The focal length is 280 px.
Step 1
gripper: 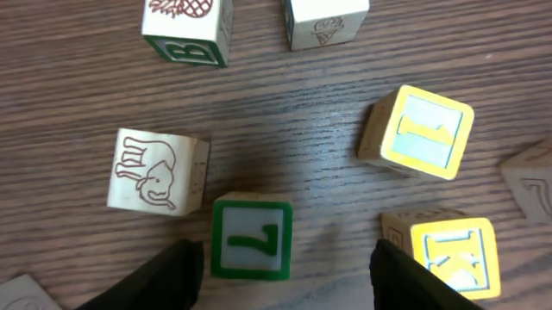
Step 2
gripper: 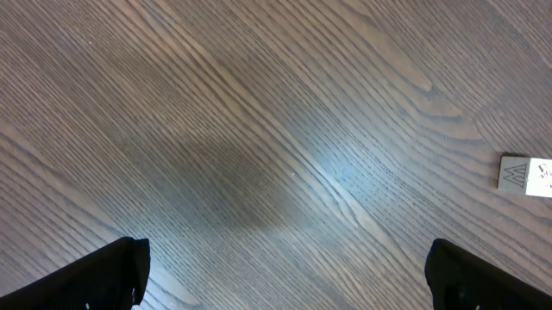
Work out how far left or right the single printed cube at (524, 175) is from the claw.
right: 206 mm
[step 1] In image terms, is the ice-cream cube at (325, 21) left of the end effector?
no
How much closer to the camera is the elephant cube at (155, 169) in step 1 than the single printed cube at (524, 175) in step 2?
123 mm
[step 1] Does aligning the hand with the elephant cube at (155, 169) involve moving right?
no
